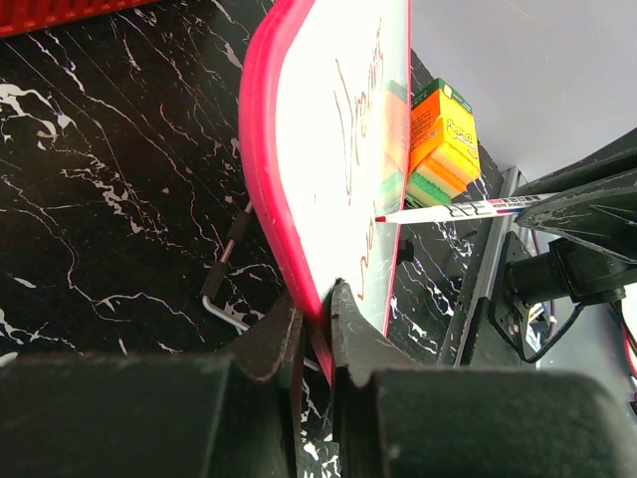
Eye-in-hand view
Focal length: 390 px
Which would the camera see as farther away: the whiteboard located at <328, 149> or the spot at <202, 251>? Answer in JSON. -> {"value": "spot at <202, 251>"}
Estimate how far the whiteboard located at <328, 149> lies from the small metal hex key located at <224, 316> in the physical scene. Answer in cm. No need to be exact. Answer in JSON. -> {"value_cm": 18}
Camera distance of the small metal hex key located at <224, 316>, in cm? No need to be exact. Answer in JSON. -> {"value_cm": 26}
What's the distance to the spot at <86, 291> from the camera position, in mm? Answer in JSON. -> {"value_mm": 219}
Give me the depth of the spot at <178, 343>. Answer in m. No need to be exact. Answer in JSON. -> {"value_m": 0.24}
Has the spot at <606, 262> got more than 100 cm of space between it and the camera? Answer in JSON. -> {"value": false}
